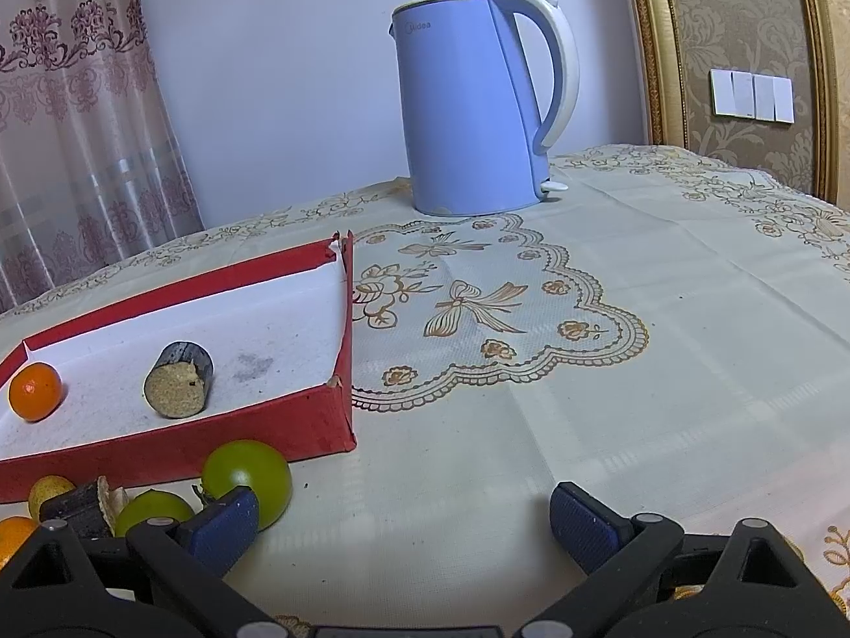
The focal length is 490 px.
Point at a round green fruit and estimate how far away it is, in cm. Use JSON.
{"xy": [248, 473], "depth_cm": 16.1}
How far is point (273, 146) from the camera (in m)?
1.118
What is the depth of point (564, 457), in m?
0.176
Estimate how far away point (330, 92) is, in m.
0.998
